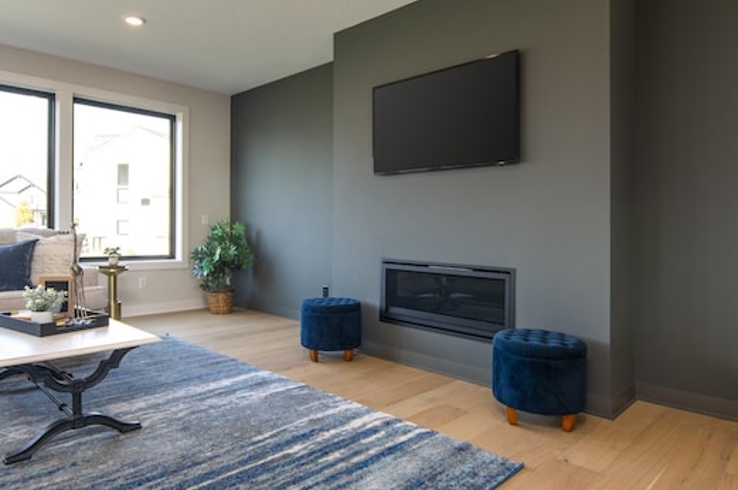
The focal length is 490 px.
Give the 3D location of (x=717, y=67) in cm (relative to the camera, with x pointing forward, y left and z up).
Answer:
(271, -190, 97)

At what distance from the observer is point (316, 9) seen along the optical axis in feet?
11.9

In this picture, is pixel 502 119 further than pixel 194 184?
No

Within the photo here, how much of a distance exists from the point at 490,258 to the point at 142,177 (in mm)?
4300

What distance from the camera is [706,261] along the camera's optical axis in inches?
109

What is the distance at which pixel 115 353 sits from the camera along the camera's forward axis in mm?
2269

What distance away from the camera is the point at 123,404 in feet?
8.72

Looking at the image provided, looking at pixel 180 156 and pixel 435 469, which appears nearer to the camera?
pixel 435 469

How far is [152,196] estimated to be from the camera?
5641 mm

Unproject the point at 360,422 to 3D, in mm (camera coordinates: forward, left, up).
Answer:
(2467, 46, -892)

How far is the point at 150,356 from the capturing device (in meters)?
3.62

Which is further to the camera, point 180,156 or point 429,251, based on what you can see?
point 180,156

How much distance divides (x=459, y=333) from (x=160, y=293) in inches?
147

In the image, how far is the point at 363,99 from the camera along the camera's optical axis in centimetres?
387

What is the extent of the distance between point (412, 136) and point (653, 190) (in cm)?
154

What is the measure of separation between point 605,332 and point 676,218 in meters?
0.81

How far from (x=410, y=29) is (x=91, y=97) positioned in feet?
11.4

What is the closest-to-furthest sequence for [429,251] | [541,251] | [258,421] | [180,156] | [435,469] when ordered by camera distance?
[435,469]
[258,421]
[541,251]
[429,251]
[180,156]

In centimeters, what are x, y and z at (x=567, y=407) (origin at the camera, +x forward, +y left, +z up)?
(243, -96, -79)

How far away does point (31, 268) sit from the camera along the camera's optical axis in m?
3.74

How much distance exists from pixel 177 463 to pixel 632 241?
271cm

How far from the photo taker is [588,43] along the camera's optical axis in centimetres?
270

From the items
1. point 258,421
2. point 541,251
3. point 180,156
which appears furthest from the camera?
point 180,156
